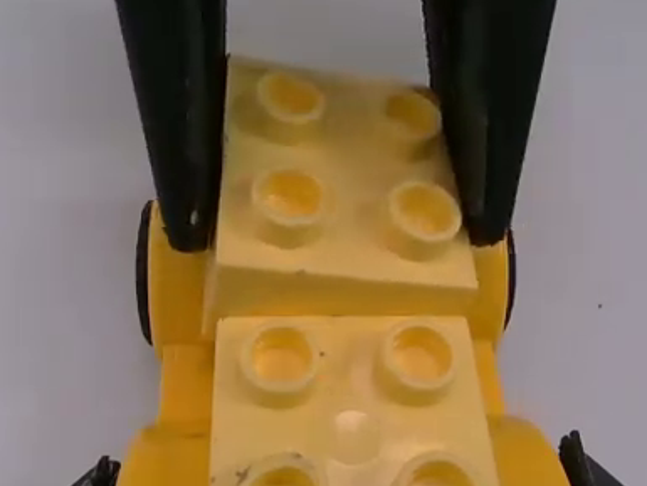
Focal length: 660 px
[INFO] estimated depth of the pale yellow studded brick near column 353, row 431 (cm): 7.5
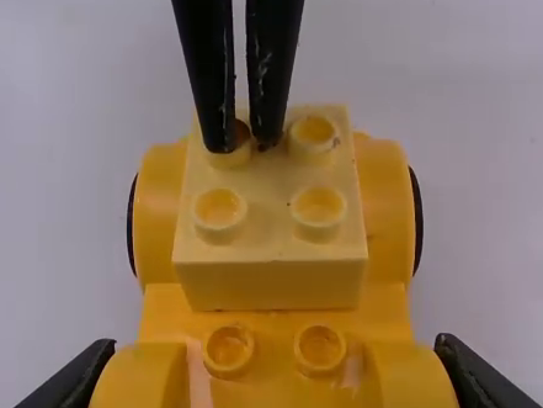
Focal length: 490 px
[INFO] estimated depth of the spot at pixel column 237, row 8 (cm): 19.2
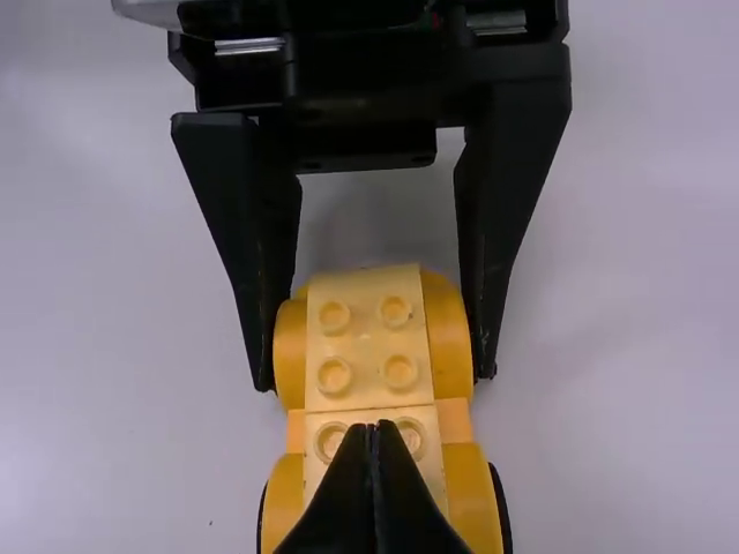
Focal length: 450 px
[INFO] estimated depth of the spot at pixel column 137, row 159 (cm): 21.4
